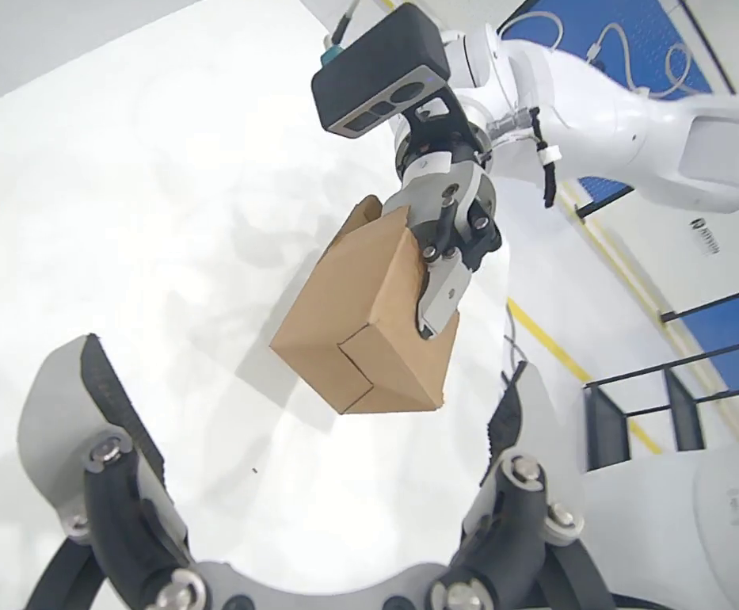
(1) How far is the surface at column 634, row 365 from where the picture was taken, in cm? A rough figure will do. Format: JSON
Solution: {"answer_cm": 271}
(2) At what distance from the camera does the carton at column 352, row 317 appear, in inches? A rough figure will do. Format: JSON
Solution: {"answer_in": 8}
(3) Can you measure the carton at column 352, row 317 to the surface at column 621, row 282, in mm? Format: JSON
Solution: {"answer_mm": 3638}
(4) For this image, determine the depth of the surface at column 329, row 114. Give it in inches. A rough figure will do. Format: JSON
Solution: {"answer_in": 8}
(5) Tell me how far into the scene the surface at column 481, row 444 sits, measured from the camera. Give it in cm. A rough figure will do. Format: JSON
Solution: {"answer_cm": 47}
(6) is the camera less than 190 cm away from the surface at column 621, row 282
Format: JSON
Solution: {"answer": false}
